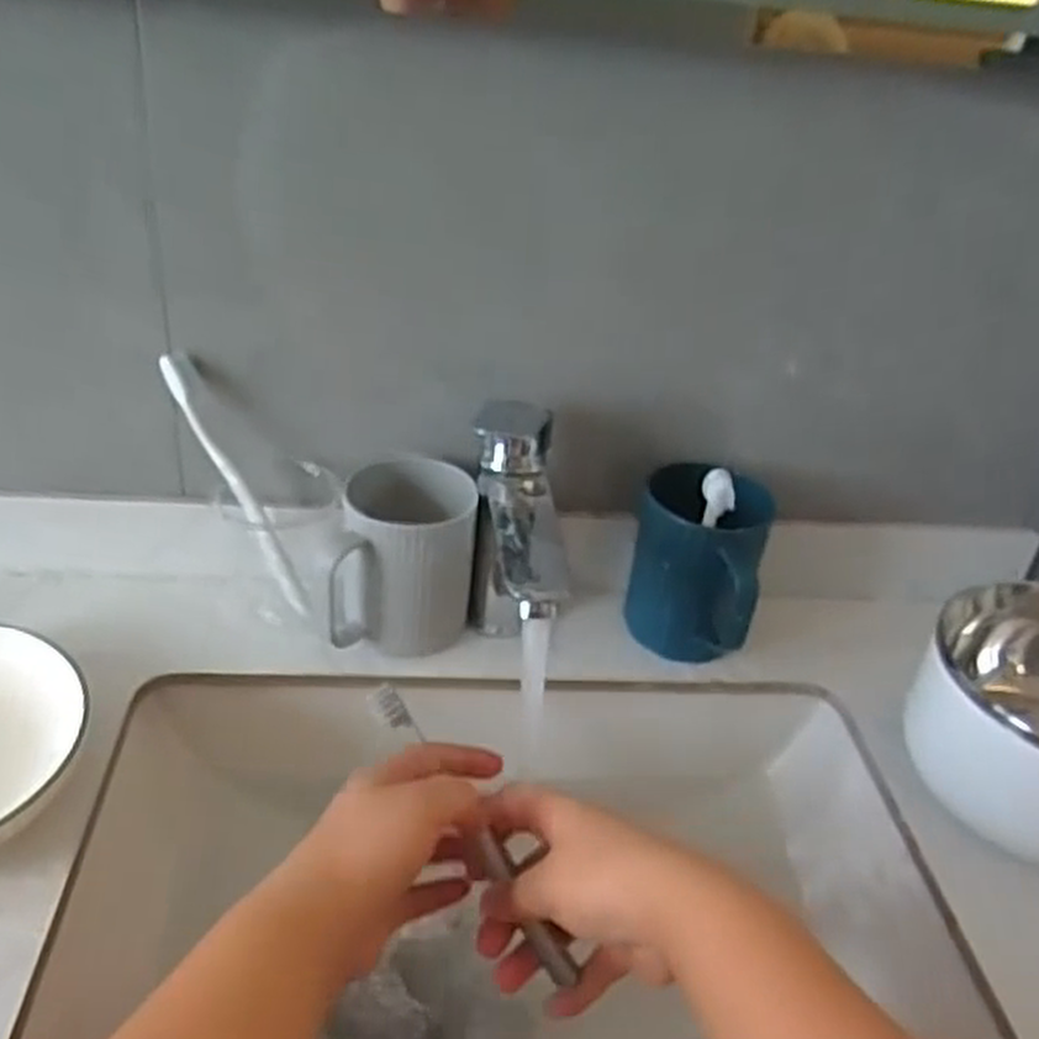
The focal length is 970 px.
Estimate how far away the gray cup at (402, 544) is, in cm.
61.7
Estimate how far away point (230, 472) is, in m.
0.600
